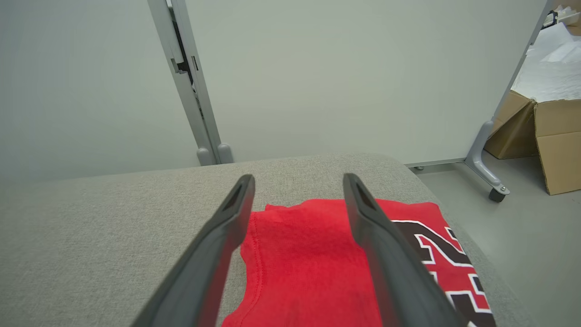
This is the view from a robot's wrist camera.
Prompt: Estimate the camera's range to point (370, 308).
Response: 17.4cm

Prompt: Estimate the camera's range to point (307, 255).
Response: 19.6cm

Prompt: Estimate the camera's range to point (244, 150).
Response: 62.8cm

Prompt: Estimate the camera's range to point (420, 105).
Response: 56.3cm

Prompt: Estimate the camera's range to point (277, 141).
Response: 61.0cm

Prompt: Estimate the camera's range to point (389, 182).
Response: 35.2cm

